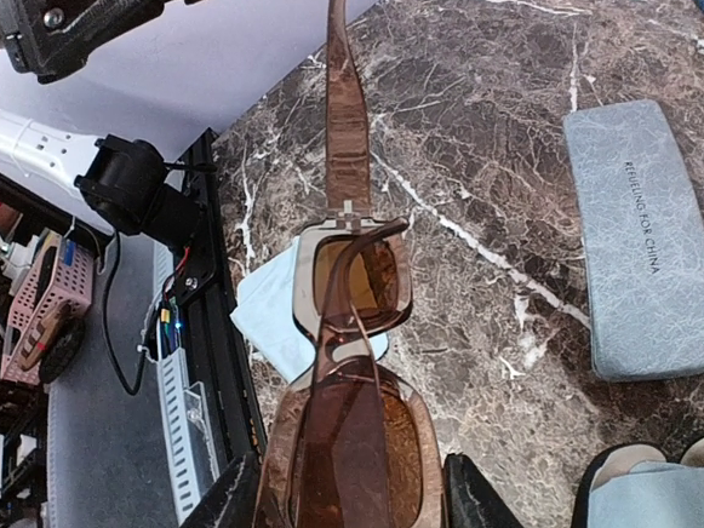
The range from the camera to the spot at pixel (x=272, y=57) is 21.4 in.
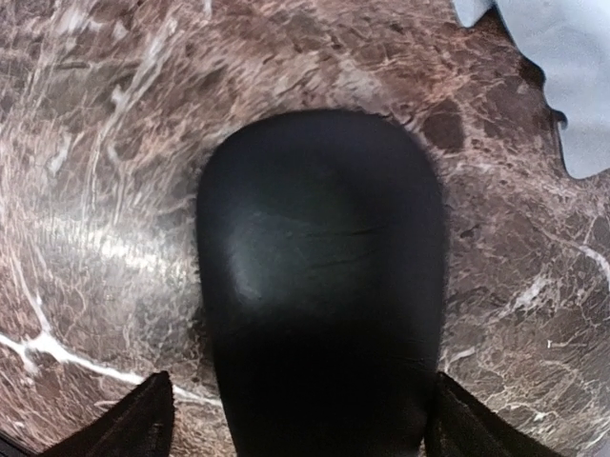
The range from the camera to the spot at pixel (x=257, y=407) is 3.9 in.
